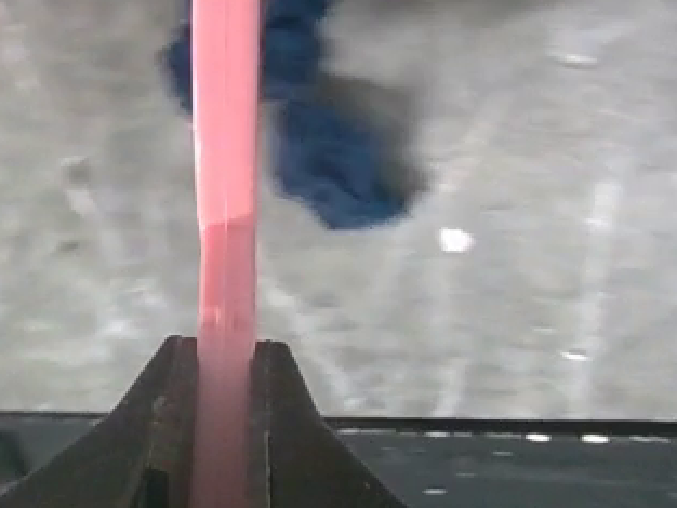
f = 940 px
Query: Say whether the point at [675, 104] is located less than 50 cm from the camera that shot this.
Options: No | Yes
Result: Yes
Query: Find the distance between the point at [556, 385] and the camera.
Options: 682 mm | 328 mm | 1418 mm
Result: 328 mm
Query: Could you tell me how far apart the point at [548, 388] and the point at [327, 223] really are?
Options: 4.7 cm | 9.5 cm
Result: 9.5 cm
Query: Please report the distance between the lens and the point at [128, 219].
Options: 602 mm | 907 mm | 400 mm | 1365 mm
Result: 400 mm
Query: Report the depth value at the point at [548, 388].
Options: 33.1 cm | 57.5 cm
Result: 33.1 cm
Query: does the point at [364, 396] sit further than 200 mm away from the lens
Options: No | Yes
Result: Yes
